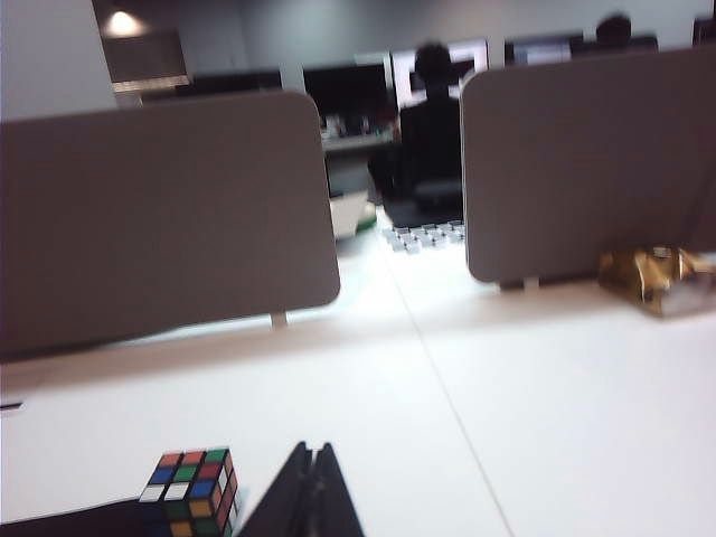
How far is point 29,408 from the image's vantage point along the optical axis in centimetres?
63.6

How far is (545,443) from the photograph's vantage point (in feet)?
1.569

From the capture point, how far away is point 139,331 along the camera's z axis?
0.761 metres

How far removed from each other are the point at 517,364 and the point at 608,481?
0.651 feet

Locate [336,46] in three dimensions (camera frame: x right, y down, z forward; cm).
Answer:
(-23.0, -179.9, 416.7)

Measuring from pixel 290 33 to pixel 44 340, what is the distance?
3.932m

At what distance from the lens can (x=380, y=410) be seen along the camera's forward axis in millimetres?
554

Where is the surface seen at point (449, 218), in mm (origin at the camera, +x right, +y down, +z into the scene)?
(211, -120, 1267)

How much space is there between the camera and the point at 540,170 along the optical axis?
28.97 inches

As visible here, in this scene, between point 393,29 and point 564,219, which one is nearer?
point 564,219

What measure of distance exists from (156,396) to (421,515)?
0.376 meters

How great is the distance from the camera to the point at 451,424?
1.700 ft

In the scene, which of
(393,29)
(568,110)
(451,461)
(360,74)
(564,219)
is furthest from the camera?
(393,29)

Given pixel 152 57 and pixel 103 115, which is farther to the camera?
pixel 152 57

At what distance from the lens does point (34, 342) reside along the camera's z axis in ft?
2.462

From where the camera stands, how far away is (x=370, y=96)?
3804 mm

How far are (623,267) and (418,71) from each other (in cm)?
258.7
